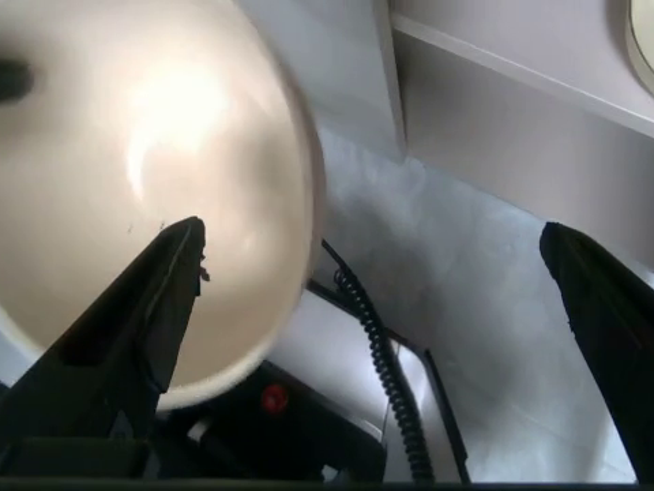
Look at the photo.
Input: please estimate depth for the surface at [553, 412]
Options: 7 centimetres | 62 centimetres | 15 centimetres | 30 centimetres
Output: 62 centimetres
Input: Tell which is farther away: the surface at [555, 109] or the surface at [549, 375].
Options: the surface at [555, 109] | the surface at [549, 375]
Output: the surface at [549, 375]
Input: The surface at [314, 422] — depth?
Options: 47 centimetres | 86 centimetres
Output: 47 centimetres
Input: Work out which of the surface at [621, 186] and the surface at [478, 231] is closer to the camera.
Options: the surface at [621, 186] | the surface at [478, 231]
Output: the surface at [621, 186]
